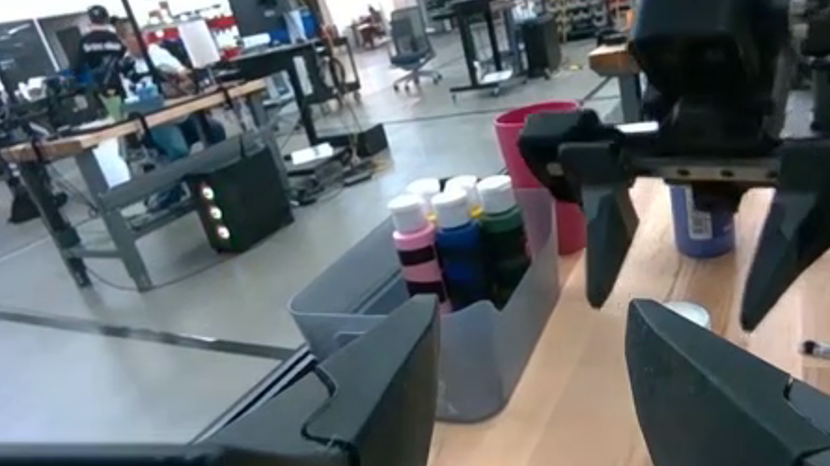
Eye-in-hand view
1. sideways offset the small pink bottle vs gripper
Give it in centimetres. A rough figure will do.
left: 6
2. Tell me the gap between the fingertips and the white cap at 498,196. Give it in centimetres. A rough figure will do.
32
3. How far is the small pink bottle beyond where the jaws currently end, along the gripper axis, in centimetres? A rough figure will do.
33
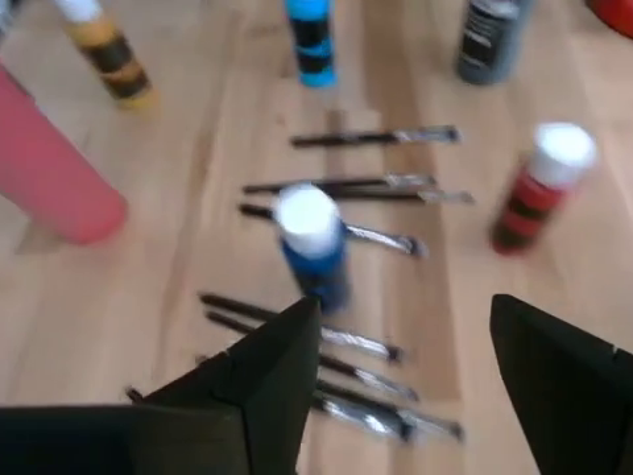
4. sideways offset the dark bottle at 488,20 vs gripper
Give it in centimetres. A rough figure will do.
right: 7
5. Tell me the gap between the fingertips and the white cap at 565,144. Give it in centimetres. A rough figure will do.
15
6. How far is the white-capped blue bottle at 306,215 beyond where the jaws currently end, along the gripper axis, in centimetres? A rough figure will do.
9
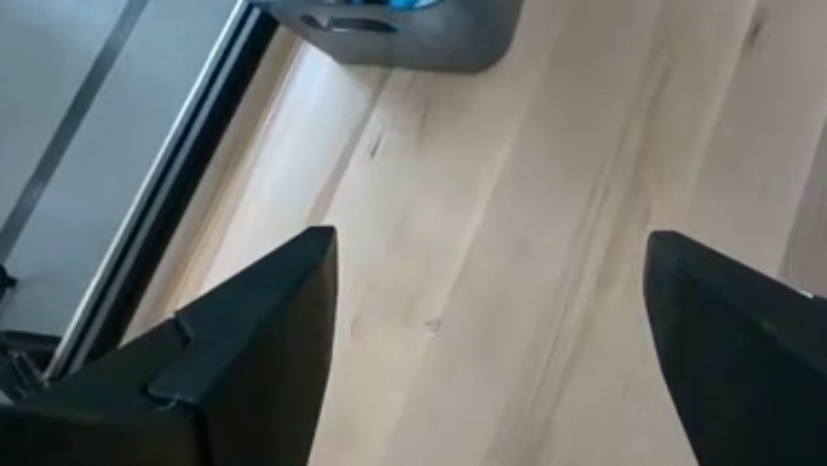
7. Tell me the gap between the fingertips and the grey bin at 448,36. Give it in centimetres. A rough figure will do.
27
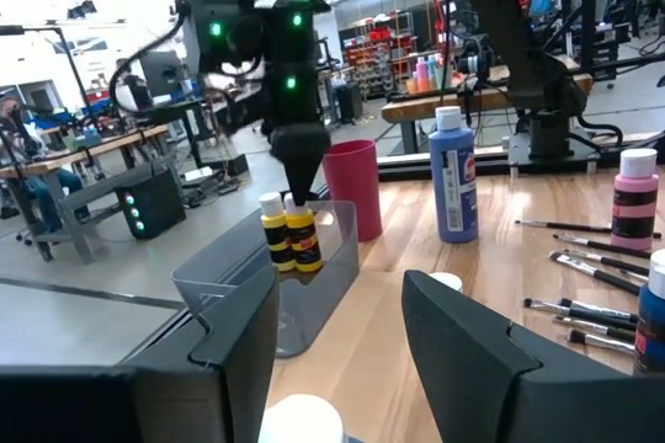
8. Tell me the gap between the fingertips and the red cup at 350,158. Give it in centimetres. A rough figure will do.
42
